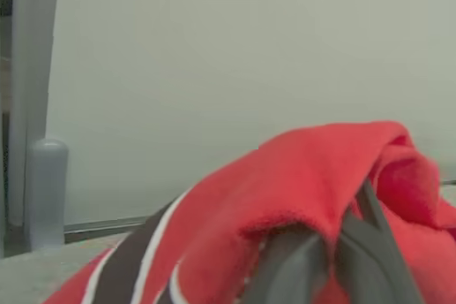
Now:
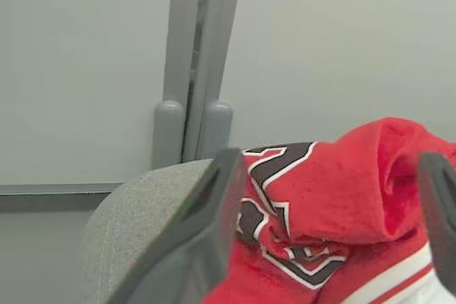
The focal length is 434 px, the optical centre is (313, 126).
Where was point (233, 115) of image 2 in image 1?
[68, 154]
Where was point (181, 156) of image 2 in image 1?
[4, 207]
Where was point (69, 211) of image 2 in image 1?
out of view
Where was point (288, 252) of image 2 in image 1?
out of view
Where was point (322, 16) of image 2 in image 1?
[174, 35]
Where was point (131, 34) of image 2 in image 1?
out of view
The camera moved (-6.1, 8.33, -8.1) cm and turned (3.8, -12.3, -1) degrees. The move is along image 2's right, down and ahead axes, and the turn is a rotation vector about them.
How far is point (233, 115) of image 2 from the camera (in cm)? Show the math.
Same point in image 1: (68, 154)
Lens distortion: small
Without the rotation = (68, 154) rotated by (-3.8, 12.3, 1) degrees = (177, 176)
Disparity in y = 176 - 115 = 61 px
Pixels from centre = 176 - 126 = 50 px
Depth = (focal length × move down - pixels from centre × move ahead) / disparity = (434 × 8.33 - 50 × (-8.1)) / 61 = (3615.22 - (-405)) / 61 = 4020.22 / 61 = 65.9 cm
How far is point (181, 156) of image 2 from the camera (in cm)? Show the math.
Same point in image 1: (4, 207)
Lens distortion: too large to triangulate
Depth by eye ≈ 68.4 cm
